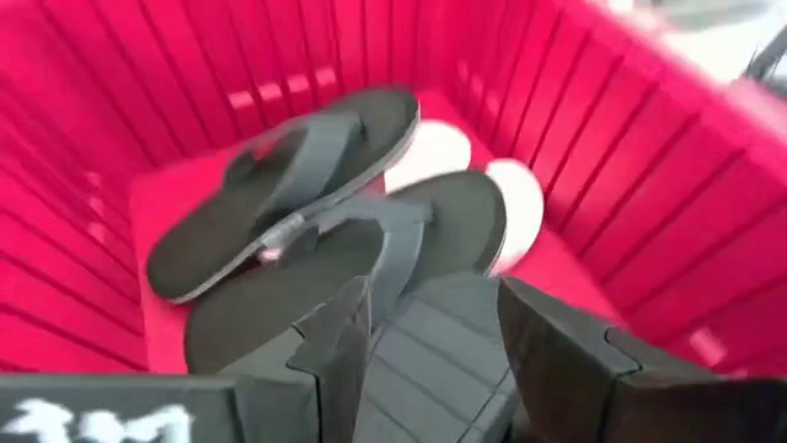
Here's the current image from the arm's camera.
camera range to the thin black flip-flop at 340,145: 0.325 m
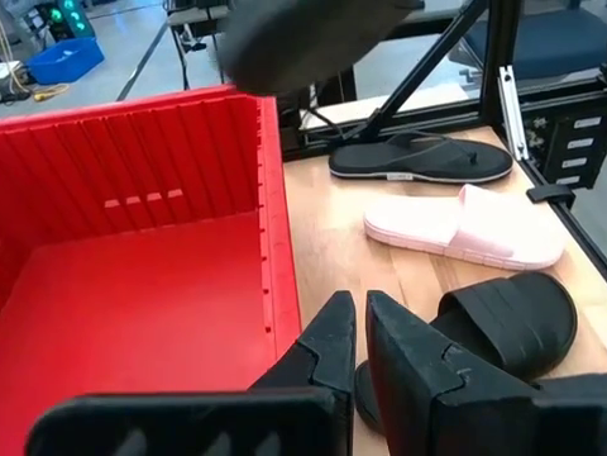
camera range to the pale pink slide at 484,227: 0.496 m
